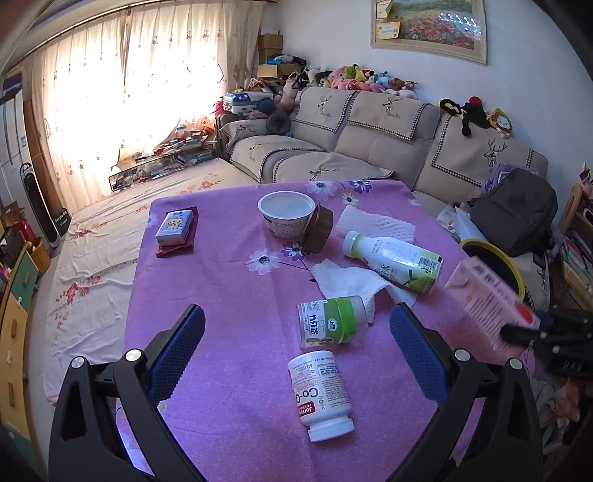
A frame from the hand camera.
1. Find which of the surface at [105, 266] and the surface at [342, 207] lies farther from the camera.
[a] the surface at [105, 266]
[b] the surface at [342, 207]
[a] the surface at [105, 266]
2. How far is the surface at [342, 207] to the surface at [105, 266]?
[a] 75.4 centimetres
[b] 132.8 centimetres
[b] 132.8 centimetres
3. How much further away from here is the surface at [478, 183] than the surface at [291, 354]?
[a] 18.0 centimetres
[b] 43.8 centimetres
[c] 68.4 centimetres
[d] 28.1 centimetres
[c] 68.4 centimetres
